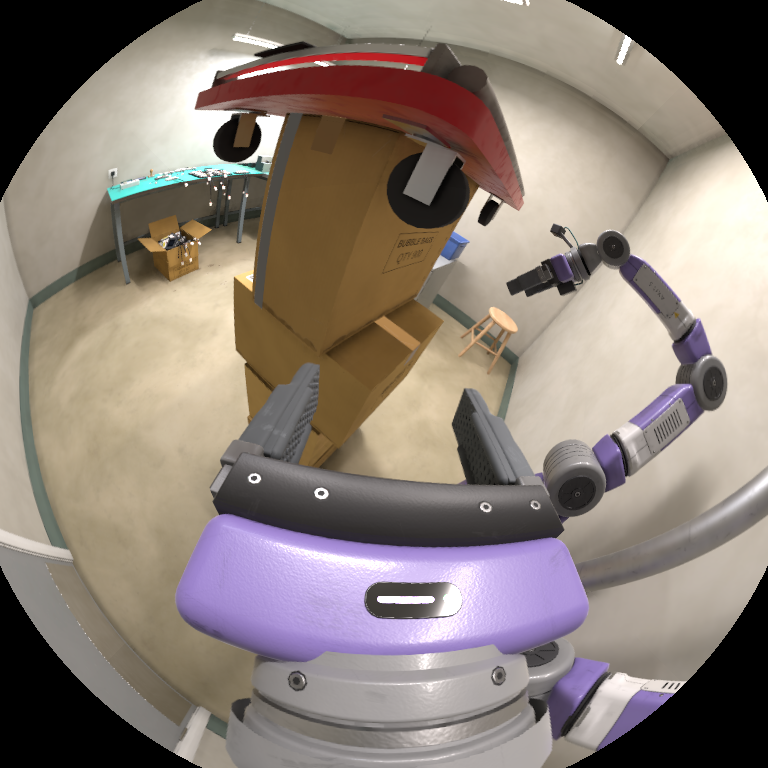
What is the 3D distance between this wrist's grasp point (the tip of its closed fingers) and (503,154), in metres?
0.27

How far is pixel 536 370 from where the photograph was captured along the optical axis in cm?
163.9

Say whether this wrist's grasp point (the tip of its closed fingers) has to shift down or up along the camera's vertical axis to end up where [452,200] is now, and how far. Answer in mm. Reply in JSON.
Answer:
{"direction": "up", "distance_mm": 179}

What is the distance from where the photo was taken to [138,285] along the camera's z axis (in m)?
1.24

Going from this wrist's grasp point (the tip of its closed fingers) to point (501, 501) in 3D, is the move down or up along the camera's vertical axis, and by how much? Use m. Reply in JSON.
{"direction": "down", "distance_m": 0.026}

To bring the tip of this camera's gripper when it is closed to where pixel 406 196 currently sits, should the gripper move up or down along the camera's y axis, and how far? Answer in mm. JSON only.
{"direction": "up", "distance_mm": 195}

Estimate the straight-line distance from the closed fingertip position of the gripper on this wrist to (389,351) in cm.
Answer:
41.7

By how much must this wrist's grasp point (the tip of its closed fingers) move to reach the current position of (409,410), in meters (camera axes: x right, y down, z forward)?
(0.148, 0.150, 1.362)

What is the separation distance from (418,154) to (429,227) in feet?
0.26

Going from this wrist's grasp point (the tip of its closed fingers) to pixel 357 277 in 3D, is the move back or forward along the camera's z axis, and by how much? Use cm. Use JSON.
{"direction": "forward", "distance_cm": 23.1}

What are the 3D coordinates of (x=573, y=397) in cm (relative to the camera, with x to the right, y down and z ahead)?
(87.7, 6.2, 96.0)

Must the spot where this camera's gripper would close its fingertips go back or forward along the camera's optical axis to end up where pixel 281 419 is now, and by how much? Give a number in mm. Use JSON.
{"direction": "back", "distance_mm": 59}

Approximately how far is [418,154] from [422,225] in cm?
7.7

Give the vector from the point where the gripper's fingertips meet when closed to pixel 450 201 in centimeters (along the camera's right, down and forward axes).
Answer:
(5.9, -17.9, 3.9)

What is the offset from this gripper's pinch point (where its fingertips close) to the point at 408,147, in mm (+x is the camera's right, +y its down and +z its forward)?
(27, -300, 67)

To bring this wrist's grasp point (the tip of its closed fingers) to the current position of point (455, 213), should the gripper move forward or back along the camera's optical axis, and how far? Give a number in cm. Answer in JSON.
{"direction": "forward", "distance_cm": 4.5}

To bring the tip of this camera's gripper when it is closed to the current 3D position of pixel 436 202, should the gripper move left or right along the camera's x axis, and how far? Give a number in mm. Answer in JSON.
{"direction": "right", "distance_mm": 47}

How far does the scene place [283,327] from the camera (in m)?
0.52

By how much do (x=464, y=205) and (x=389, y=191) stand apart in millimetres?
78

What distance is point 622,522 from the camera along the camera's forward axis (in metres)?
0.35
